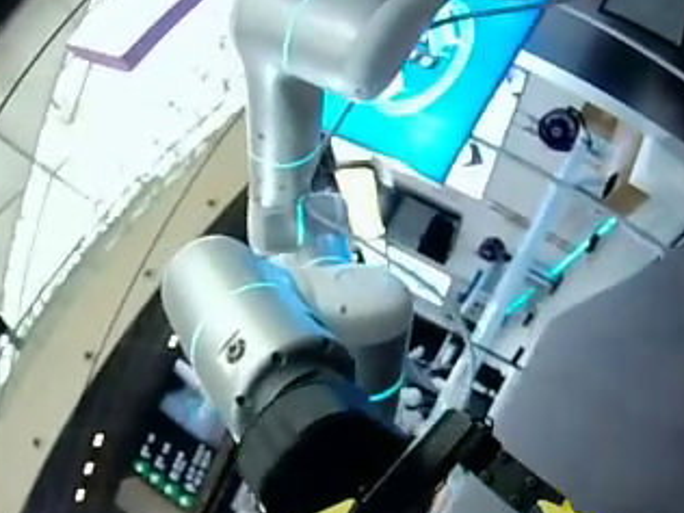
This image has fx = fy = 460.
Give me the range from the camera to point (152, 360). Answer: In this image, the depth of point (152, 360) is roughly 18.3 feet.
the depth at point (600, 306)? Answer: In camera coordinates, point (600, 306) has a depth of 2.1 feet.
I want to know how far point (488, 213) is from the camera. Answer: The z-distance from the camera to point (488, 213) is 16.8 feet.
Along the viewing direction, how far away is point (89, 336)? Answer: Along the camera's viewing axis, point (89, 336) is 16.8 feet out.
Kindly provide the distance between point (89, 336) and point (488, 213). Answer: Going straight from point (89, 336) to point (488, 213) covers 16.8 feet.
Which one is closer to the lens, point (453, 200) or point (126, 94), in this image? Answer: In this photo, of point (453, 200) and point (126, 94), the one closer to the camera is point (126, 94).
Camera-to-point (83, 401) range? Answer: The scene depth at point (83, 401) is 17.3 feet.
